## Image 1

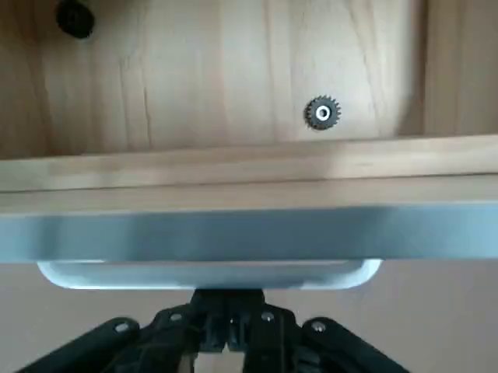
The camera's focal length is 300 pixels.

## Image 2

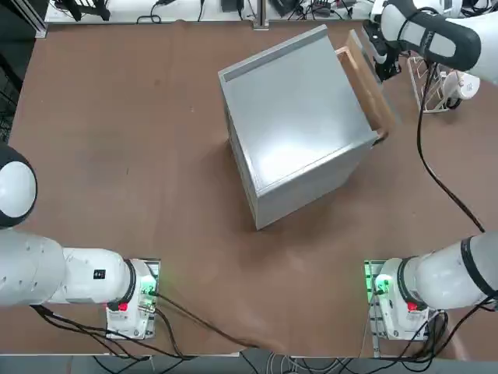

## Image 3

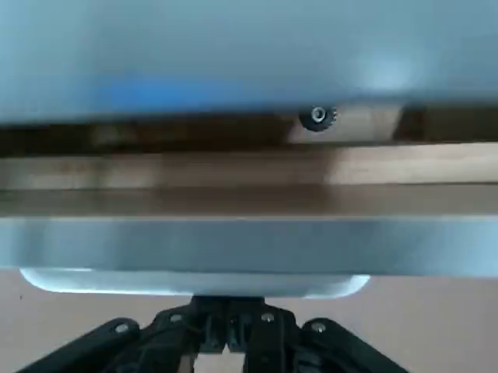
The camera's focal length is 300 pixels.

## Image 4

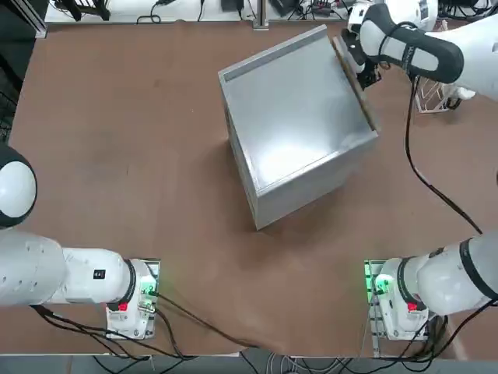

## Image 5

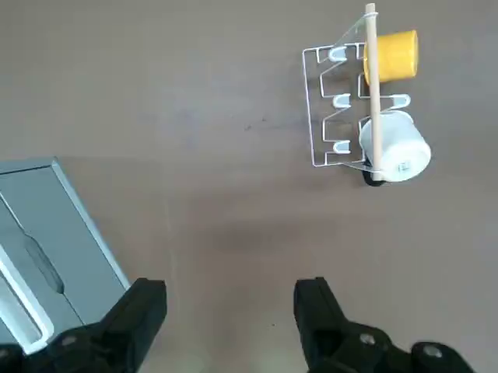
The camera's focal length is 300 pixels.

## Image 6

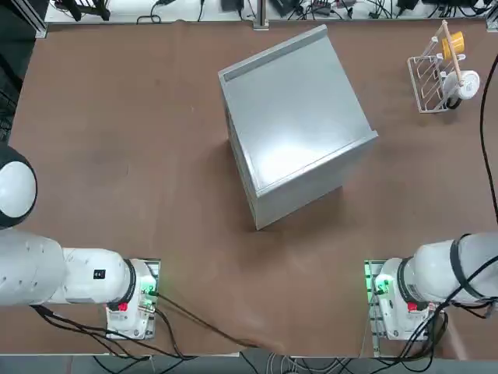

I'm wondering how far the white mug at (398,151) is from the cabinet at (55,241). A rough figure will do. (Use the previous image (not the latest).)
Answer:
They're about 582 mm apart.
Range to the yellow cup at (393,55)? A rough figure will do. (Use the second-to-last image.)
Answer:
It's about 441 mm away.
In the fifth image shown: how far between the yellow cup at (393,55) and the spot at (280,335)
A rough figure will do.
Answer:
They're about 605 mm apart.
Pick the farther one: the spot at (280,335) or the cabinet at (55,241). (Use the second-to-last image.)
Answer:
The spot at (280,335).
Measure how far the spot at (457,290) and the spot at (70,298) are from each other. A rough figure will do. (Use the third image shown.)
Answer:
Estimated: 545 mm.
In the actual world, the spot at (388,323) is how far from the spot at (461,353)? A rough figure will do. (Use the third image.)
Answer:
101 mm
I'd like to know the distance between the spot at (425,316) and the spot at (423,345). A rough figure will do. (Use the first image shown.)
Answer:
Somewhere around 42 mm.
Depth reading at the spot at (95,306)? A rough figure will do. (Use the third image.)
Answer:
The camera is 451 mm from the spot at (95,306).
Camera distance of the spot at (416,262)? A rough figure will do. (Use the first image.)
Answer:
I'd estimate 384 mm.
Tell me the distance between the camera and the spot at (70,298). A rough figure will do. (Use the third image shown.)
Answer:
It's about 455 mm away.
